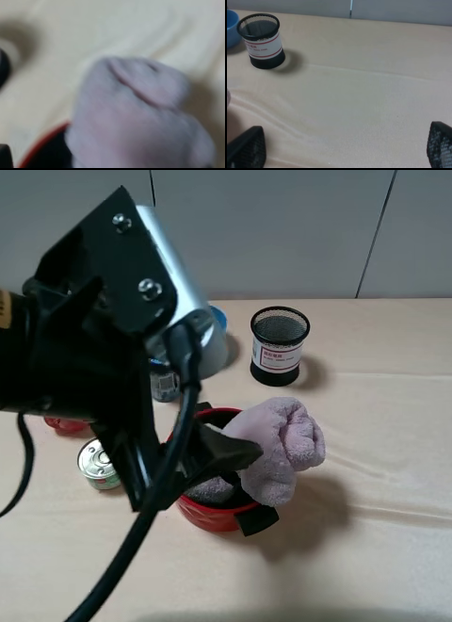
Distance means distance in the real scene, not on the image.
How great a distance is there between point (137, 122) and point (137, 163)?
0.027 m

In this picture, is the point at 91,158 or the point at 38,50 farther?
the point at 38,50

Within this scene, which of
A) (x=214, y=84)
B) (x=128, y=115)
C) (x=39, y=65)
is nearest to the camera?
(x=128, y=115)

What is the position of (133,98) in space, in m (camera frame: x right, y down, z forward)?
(0.014, 0.010, 0.233)

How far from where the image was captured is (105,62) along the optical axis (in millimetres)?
248

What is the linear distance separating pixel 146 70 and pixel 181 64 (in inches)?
7.37

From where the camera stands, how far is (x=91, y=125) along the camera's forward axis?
239mm

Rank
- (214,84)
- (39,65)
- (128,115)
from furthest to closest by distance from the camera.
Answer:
1. (39,65)
2. (214,84)
3. (128,115)

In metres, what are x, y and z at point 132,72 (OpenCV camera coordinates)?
(0.014, -0.008, 0.243)

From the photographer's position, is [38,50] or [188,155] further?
[38,50]

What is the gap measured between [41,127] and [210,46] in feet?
0.721

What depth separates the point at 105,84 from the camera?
23.9cm

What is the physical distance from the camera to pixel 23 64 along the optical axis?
1.507 feet

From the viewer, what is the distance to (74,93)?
42.8 cm

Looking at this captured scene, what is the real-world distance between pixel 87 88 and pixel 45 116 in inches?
7.28

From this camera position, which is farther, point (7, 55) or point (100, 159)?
point (7, 55)

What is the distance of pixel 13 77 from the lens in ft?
1.480

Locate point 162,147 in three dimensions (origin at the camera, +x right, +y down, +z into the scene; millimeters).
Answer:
(32, 41, 230)

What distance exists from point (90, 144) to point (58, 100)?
192mm

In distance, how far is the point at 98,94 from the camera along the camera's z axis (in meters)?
0.238

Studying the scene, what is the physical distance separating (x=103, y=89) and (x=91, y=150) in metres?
0.041

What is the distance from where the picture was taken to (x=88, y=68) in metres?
0.440

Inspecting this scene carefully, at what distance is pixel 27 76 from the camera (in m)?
0.449
